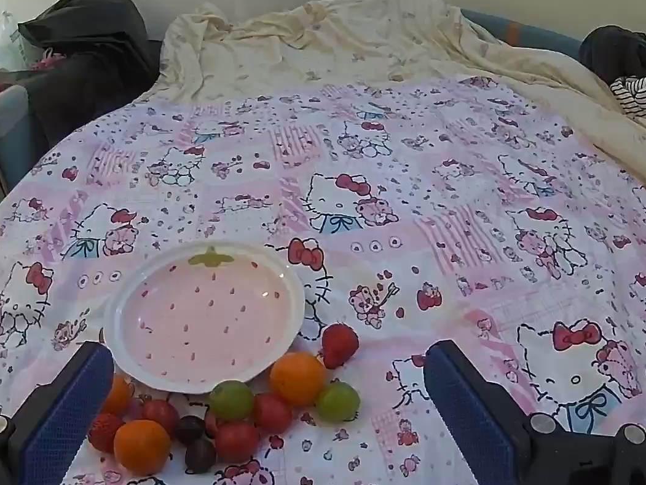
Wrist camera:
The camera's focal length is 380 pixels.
Query: If a marble started at the bowl near column 206, row 314 and rolled straight toward the right edge of the photo, would it cross the photo's centre line?
Result: yes
Query: If the robot clears objects from right to left in the image, which does it pick first, the strawberry near column 339, row 342 or the green fruit near column 230, row 400?
Result: the strawberry
Query: Answer true or false: the green fruit near column 230, row 400 is to the left of the strawberry near column 339, row 342.
Result: true
